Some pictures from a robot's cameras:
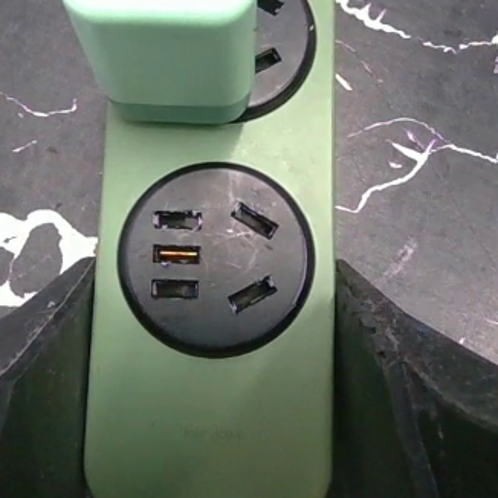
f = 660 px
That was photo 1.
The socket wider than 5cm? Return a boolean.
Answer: false
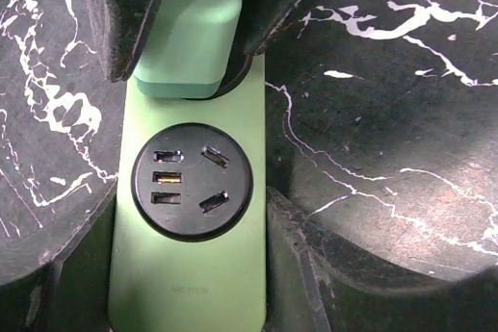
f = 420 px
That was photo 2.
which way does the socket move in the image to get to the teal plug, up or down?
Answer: up
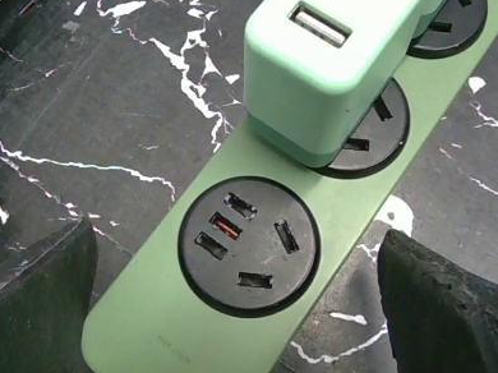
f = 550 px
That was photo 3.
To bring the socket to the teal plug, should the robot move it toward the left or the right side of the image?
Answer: right
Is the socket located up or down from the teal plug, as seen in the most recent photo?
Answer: down
